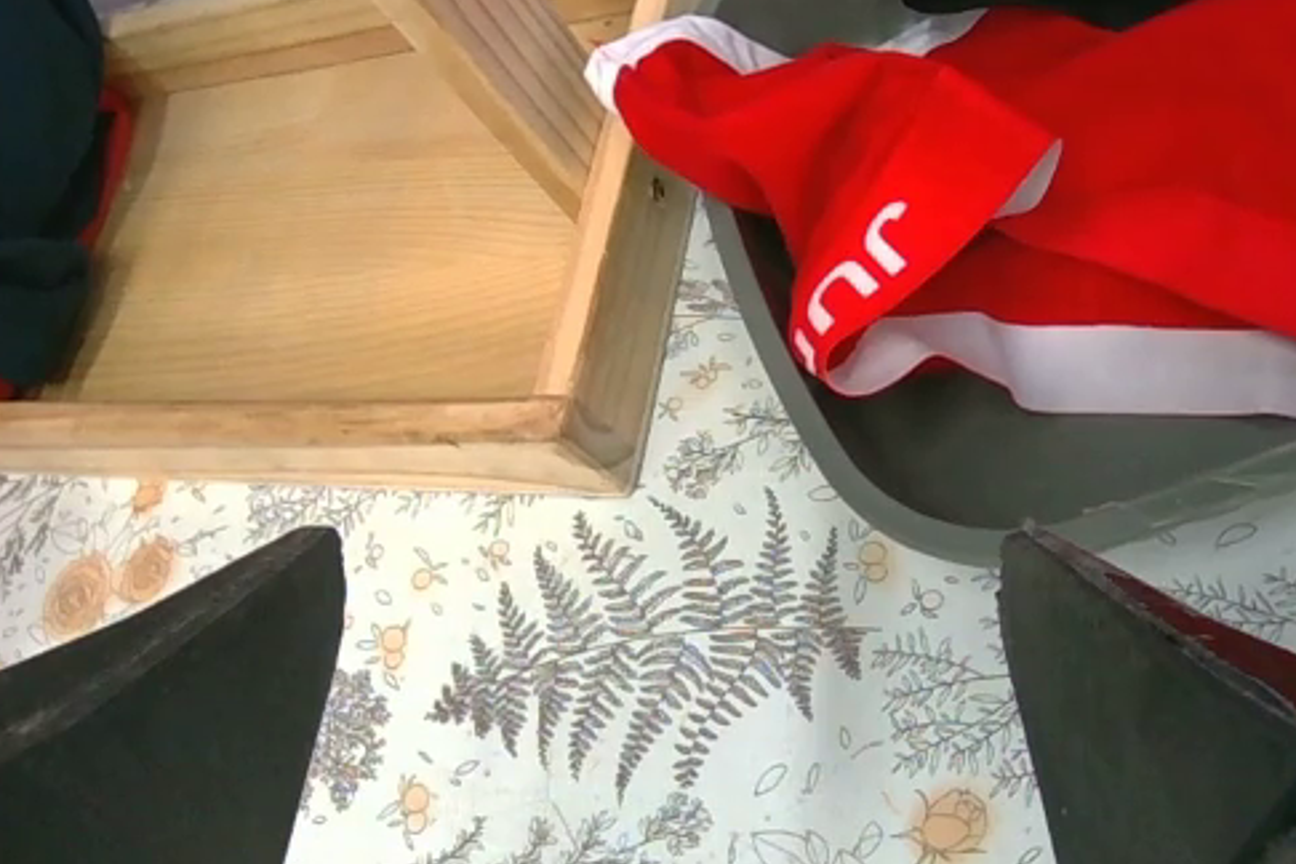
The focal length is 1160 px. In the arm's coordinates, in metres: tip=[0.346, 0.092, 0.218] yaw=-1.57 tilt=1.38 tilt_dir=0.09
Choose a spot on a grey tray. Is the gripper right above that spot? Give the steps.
Grey tray: pixel (950, 465)
Spot straight below the gripper: (990, 796)
Error right in the image ≈ 0.000 m
Error up in the image ≈ 0.099 m
Image right, in the arm's axes = (cos(yaw), sin(yaw)) = (cos(-1.57), sin(-1.57)) = (0.001, -1.000)
Image up, in the arm's axes = (-sin(yaw), cos(yaw)) = (1.000, 0.001)
Move = error right · image right + error up · image up = 0.000 · (0.001, -1.000) + 0.099 · (1.000, 0.001) = (0.099, 0.000) m
New position = tip + move = (0.346, 0.092) + (0.099, 0.000) = (0.445, 0.092) m
Length of the move = √(0.099² + 0.000²) = 0.099 m
Lined up (within 0.02 m)? 0.099 ≥ 0.02, so no
